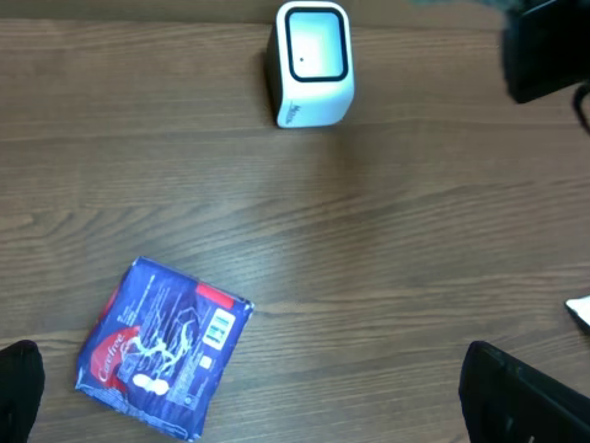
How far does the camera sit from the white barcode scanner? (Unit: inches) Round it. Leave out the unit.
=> 18
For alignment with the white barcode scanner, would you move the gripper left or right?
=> right
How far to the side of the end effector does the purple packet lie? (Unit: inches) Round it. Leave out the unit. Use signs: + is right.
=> -3
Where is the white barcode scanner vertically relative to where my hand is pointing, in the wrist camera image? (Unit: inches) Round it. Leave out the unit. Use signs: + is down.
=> -2
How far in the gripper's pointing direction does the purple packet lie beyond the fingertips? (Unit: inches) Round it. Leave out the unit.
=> 8
